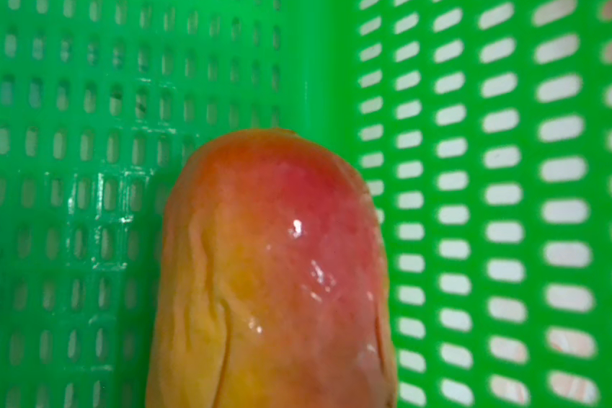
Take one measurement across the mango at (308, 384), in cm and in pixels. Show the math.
Physical size ≈ 5.0 cm
Endpoints: (150, 372), (396, 391)
Size in the image = √((396 - 150)² + (391 - 372)²) = 247 px
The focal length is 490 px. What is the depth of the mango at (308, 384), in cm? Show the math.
Distance from the camera = focal length × physical size / size in the image = 490 × 5.0 / 247 = 9.9 cm
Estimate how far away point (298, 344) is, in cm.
9.2
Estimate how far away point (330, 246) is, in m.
0.10
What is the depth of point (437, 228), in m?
0.12
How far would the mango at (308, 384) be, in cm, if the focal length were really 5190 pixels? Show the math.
Distance from the camera = focal length × physical size / size in the image = 5190 × 5.0 / 247 = 105.1 cm
